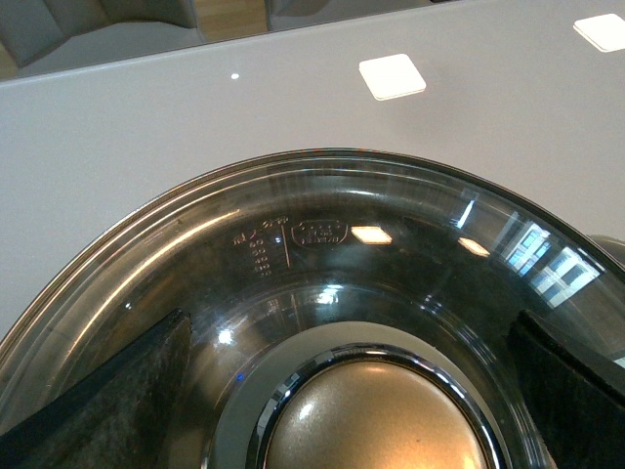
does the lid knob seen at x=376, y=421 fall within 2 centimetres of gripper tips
no
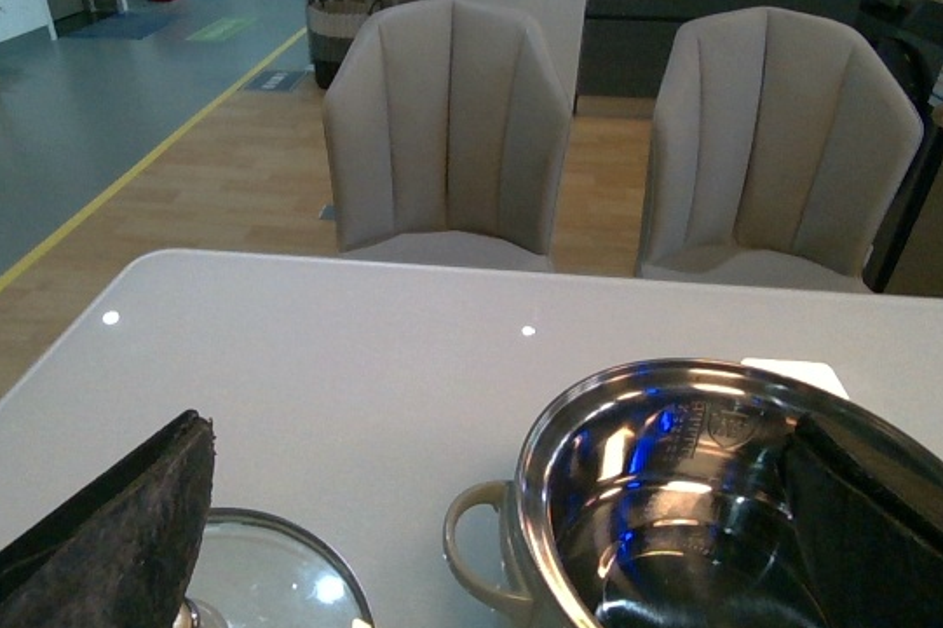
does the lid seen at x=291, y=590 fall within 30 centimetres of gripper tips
no
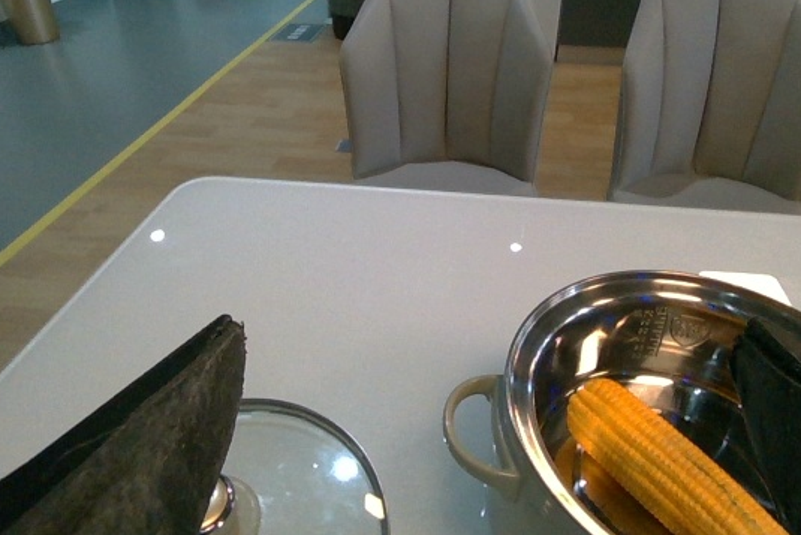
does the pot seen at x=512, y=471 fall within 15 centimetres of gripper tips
no
